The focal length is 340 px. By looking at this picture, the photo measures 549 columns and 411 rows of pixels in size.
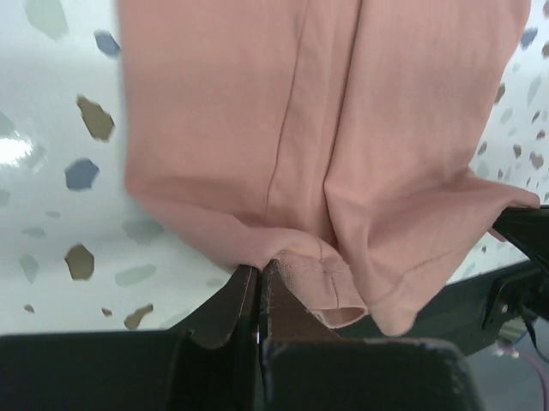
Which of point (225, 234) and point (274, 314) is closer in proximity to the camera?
point (274, 314)

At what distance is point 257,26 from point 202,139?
58 millimetres

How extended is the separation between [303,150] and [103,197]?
0.338ft

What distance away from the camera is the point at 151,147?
0.153m

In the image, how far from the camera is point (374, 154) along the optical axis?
8.39 inches

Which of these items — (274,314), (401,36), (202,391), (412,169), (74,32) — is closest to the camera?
(202,391)

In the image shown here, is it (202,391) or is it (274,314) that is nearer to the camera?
(202,391)

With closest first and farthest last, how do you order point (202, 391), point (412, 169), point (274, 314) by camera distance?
point (202, 391) < point (274, 314) < point (412, 169)

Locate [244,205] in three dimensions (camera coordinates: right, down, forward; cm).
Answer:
(-2.0, -0.1, 18.5)

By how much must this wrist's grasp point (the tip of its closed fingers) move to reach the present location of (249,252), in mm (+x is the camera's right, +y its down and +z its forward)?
(-5, -6, -6)

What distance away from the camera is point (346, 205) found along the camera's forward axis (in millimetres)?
209

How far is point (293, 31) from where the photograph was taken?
160mm

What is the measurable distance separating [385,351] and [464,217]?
0.697ft

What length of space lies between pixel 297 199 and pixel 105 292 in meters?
0.115

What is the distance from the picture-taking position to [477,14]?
0.204m

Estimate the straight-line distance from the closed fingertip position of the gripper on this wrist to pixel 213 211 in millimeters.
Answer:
43

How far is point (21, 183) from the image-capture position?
13.9cm

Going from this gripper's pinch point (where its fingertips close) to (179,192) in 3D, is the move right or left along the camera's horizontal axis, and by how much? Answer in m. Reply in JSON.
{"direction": "left", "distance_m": 0.042}

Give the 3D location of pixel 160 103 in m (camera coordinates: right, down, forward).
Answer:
(-0.053, -0.047, 0.148)

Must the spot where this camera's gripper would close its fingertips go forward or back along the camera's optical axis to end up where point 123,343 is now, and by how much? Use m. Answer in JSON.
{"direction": "back", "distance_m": 0.116}

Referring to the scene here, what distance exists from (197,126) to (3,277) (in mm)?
112

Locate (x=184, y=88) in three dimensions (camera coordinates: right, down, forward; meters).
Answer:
(-0.043, -0.054, 0.150)

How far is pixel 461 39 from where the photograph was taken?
0.207m

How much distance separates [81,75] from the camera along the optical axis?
0.438 ft

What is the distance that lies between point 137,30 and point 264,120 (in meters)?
0.068

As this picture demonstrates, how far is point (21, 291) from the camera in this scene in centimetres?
15.6

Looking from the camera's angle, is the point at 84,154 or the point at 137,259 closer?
the point at 84,154
